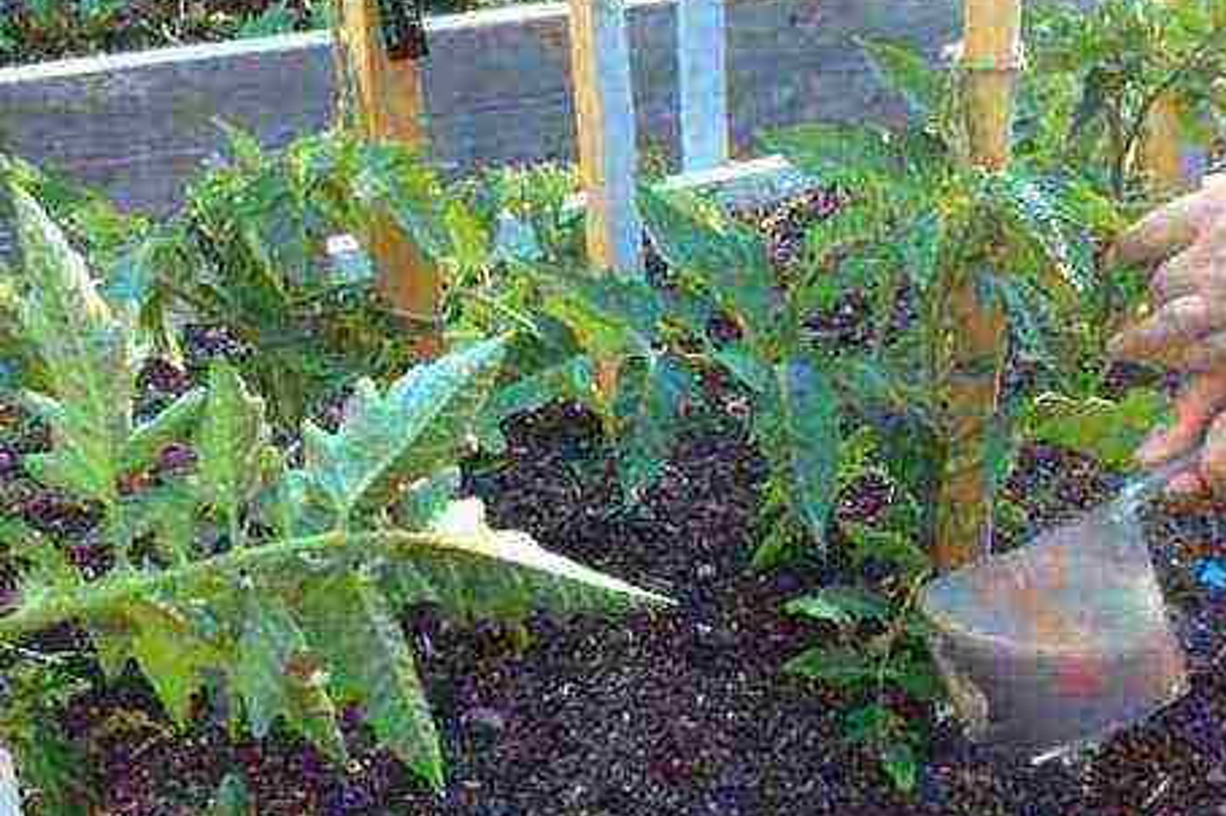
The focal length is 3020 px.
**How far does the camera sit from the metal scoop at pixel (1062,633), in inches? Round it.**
54 in

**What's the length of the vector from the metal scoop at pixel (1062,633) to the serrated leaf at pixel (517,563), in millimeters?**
522 mm

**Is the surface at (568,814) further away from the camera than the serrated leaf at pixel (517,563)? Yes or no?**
yes

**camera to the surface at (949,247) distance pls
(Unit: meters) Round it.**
1.23 m

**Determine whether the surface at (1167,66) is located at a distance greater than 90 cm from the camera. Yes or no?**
yes

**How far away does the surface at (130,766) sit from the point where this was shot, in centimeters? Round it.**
135 cm

